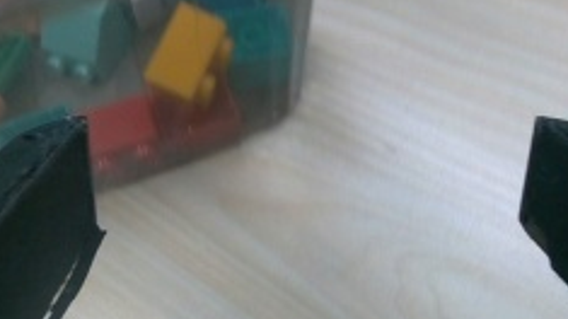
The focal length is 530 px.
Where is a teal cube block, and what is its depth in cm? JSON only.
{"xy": [88, 32], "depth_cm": 14.2}
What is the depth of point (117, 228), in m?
0.221
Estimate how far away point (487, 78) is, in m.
0.242
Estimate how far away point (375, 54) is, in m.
0.255
